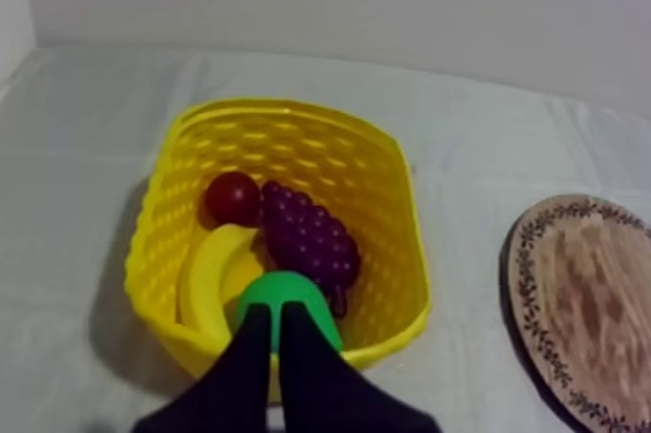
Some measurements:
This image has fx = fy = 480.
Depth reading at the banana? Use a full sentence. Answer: The banana sits 36.8 cm from the camera.
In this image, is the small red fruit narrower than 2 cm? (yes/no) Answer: No
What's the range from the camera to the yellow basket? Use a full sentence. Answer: In camera coordinates, the yellow basket has a depth of 41.1 cm.
